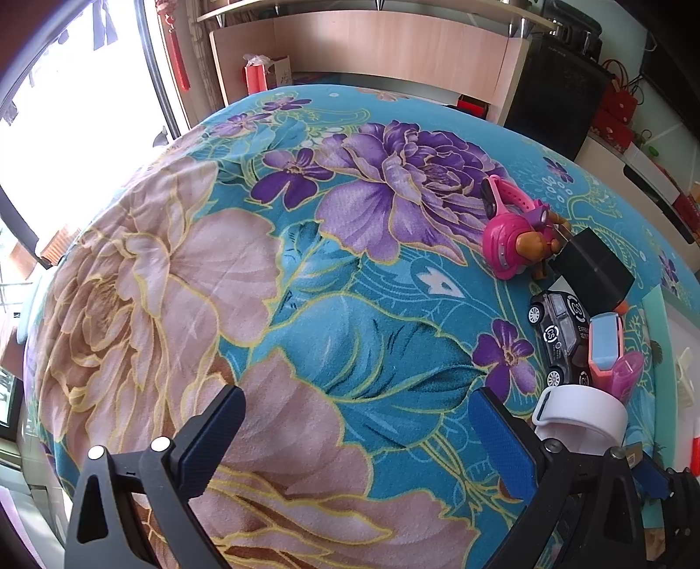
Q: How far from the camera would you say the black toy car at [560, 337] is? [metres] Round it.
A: 0.12 metres
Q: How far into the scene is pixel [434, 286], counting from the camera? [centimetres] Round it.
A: 15 centimetres
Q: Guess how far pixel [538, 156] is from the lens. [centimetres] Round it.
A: 24 centimetres
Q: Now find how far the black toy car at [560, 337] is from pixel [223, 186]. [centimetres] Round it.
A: 26 centimetres
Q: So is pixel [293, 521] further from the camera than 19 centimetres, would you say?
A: no
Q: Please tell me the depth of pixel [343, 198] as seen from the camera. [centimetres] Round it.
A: 18 centimetres
